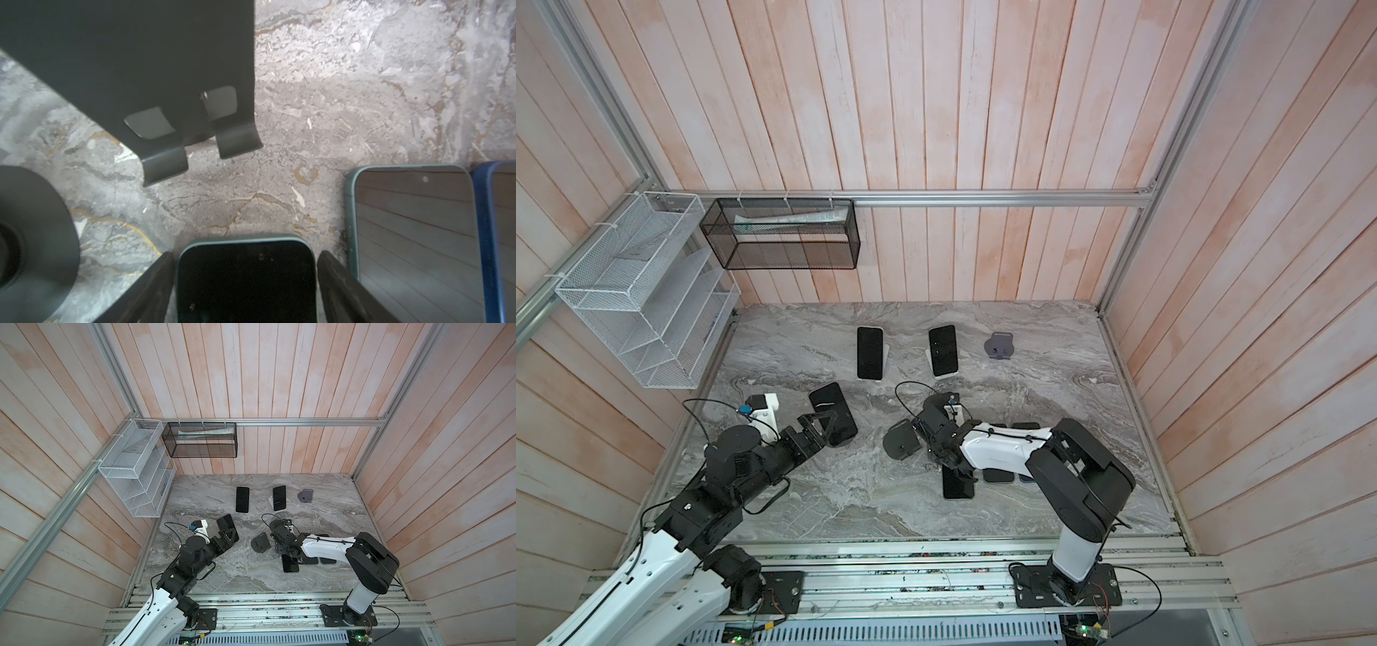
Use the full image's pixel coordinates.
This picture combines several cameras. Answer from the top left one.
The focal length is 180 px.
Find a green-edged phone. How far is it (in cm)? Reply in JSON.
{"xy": [246, 291], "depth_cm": 9.2}
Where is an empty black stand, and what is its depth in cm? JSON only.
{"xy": [156, 70], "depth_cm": 5.5}
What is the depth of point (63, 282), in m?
0.094
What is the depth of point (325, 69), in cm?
11.5
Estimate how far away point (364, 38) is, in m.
0.119
